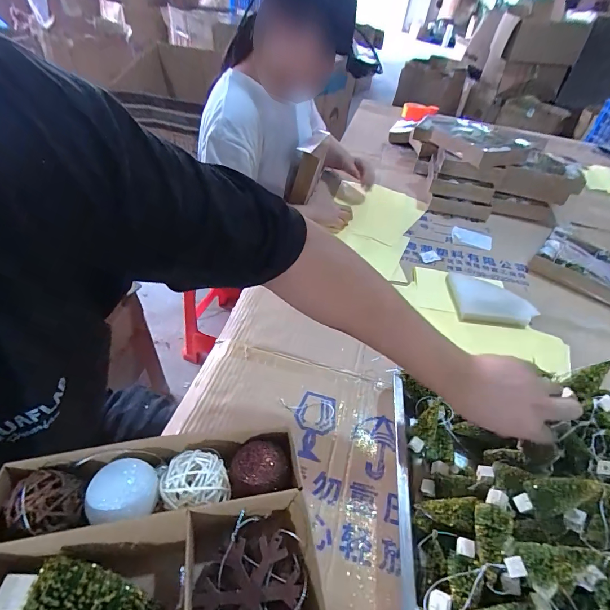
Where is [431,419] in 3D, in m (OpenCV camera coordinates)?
(0.168, 0.152, 0.473)

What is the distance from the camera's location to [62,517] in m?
0.191

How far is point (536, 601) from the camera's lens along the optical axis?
0.333m

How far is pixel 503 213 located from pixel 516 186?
0.263 feet

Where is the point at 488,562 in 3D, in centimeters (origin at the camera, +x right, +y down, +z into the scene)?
(17.4, 24.4, 33.9)

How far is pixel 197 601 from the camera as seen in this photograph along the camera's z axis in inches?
7.20

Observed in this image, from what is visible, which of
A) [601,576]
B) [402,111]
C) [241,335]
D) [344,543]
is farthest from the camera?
[402,111]

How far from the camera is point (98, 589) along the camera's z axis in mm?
174

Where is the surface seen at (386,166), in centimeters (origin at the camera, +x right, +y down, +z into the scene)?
(27.7, -47.0, 121.1)

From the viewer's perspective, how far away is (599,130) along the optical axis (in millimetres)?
1711

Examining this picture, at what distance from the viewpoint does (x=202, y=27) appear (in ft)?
6.955

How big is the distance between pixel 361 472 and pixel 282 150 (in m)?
0.736

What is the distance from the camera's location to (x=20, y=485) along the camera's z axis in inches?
7.70

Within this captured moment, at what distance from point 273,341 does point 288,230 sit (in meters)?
0.343

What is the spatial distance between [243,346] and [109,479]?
38.3cm

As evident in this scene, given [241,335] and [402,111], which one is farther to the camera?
[402,111]

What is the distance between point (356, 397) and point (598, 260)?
695 mm

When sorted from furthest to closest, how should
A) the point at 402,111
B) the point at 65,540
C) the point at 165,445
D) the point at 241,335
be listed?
the point at 402,111
the point at 241,335
the point at 165,445
the point at 65,540

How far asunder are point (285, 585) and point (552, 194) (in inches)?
44.25

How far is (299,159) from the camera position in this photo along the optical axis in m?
0.867

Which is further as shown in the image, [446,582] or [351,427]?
[351,427]

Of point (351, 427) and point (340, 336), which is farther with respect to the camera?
point (340, 336)

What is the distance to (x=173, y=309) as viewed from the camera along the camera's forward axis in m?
1.524
